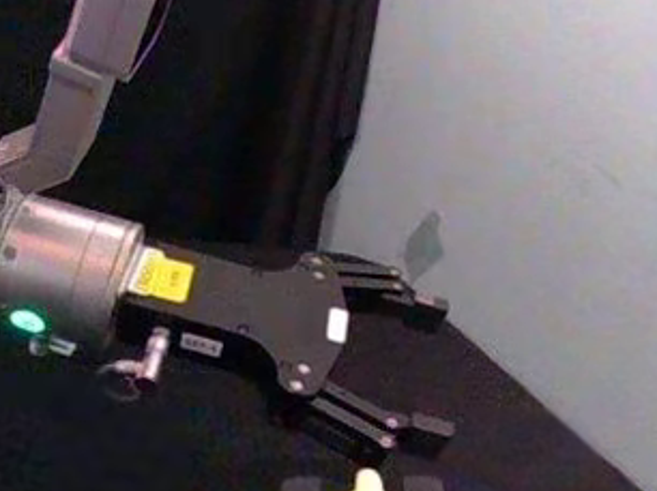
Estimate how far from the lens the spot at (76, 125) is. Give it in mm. Depth: 308 mm.
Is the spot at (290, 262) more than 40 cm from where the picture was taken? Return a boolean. true
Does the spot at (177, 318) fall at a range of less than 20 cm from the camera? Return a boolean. false
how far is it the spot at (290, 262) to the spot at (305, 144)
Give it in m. Best guess: 0.19 m.
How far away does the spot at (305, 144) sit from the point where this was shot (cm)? The depth is 100 cm.
